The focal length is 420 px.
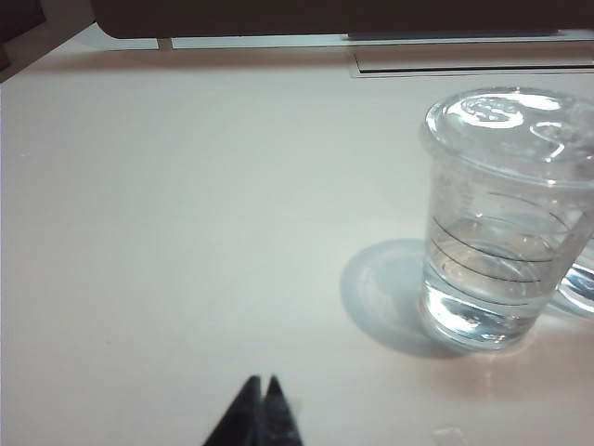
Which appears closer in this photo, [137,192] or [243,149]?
[137,192]

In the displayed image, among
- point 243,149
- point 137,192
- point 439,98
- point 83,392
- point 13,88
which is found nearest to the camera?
point 83,392

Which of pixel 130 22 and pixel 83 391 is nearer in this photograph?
pixel 83 391

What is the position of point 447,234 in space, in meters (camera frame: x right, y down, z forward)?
(0.071, 0.005, 0.209)

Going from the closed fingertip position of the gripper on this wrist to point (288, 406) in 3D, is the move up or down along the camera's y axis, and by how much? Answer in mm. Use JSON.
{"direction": "down", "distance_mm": 57}

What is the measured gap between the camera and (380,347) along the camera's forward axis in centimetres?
24.6

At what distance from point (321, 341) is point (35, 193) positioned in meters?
0.30

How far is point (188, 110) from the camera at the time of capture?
20.62 inches

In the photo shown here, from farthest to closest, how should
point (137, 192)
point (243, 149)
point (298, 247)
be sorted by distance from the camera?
point (243, 149), point (137, 192), point (298, 247)

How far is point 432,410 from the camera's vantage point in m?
0.22

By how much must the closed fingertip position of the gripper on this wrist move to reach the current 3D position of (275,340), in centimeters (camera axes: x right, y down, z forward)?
(-0.9, 3.2, 15.8)

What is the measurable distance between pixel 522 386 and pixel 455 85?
0.44 metres

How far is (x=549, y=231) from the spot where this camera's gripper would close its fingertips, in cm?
14.6

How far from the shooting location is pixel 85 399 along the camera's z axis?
0.23 m

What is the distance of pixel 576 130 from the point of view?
189 millimetres

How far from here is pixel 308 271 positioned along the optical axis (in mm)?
297

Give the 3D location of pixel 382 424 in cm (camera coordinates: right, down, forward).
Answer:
(3.9, 10.0, 21.2)

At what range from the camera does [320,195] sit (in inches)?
14.64

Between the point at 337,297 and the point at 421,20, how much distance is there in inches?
23.06

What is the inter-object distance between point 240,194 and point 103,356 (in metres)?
0.18

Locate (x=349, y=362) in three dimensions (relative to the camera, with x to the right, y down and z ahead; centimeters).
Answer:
(2.5, 7.9, 24.0)

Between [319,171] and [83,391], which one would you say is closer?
[83,391]

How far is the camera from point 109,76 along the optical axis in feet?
2.05

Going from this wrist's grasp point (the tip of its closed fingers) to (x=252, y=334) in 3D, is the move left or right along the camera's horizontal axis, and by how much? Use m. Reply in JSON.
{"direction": "left", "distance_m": 0.022}

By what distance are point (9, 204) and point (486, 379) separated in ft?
1.31

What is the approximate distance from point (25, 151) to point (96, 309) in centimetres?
27.1

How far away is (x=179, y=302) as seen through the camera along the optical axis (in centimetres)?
27.8
